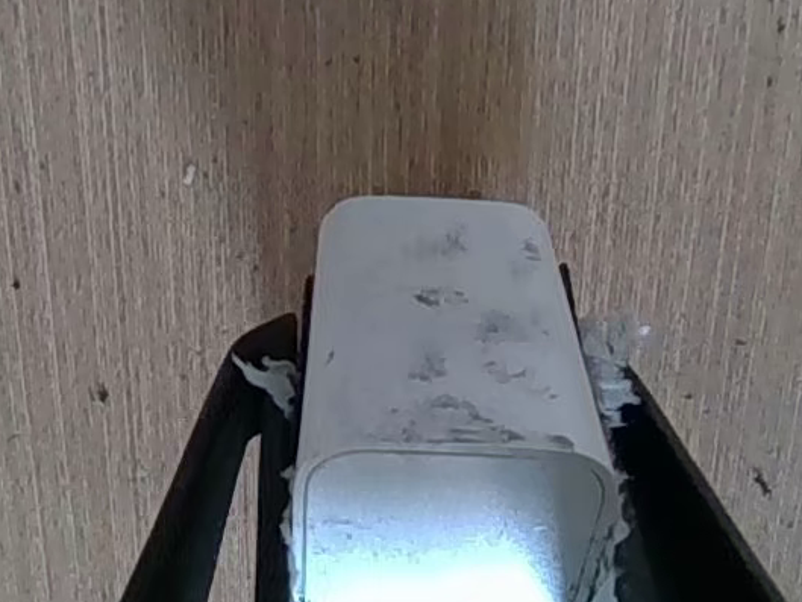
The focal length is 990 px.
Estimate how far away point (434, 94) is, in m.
0.139
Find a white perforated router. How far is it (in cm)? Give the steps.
Pixel: (452, 463)
Opposite edges: (293, 501), (618, 515)
Apparent size = √((618 − 293)² + (515 − 501)²) = 325 px
Physical size ≈ 3.0 cm
Distance from the camera = focal length × physical size ÷ apparent size = 990 × 3.0 ÷ 325 = 9.1 cm
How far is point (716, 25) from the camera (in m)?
0.133
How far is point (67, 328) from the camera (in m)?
0.160
